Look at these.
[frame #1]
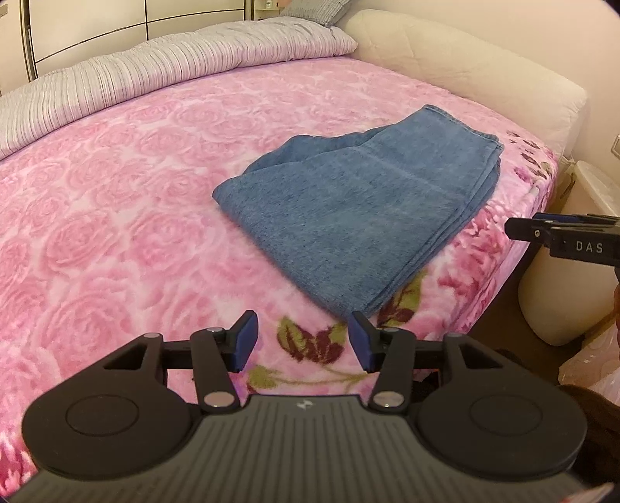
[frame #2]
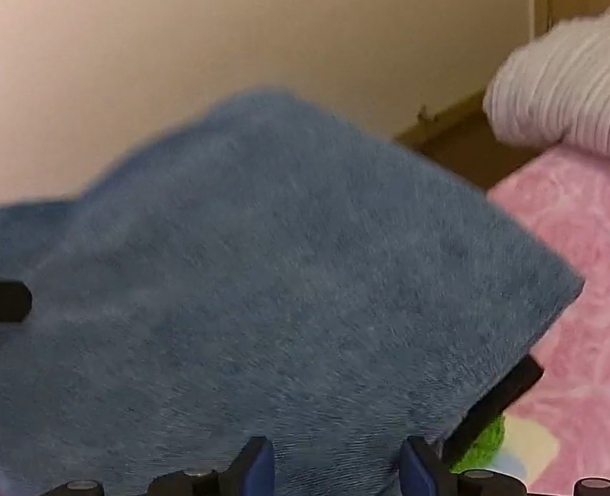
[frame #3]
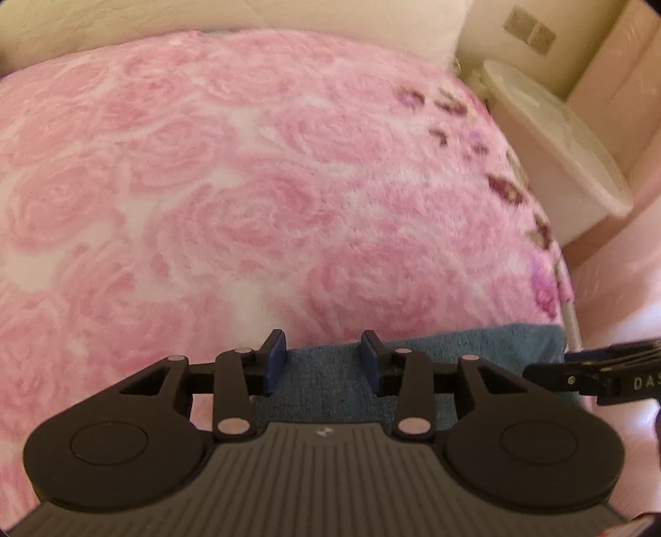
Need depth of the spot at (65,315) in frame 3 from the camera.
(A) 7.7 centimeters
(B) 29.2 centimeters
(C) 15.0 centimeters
(C)
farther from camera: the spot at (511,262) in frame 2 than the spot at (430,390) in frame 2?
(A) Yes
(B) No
(A)
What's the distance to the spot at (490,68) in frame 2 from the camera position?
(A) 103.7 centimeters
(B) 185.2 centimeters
(B)
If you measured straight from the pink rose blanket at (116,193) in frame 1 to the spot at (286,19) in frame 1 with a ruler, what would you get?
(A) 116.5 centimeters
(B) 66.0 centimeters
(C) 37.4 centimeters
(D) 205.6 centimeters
(A)
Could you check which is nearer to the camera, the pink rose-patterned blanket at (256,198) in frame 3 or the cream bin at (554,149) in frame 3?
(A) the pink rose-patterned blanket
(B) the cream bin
(A)
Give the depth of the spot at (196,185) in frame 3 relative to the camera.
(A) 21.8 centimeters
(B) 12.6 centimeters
(A)
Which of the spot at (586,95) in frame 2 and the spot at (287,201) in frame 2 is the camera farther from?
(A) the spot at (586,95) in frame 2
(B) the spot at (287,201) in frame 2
(A)
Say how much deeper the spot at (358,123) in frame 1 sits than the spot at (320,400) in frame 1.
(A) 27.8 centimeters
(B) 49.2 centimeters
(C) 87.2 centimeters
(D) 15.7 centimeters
(B)
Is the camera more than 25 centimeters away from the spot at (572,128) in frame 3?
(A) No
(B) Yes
(B)
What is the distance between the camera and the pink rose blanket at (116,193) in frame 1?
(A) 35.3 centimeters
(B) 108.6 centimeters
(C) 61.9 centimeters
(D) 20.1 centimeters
(A)
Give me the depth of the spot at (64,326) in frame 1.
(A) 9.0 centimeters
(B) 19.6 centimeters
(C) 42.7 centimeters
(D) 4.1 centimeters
(B)
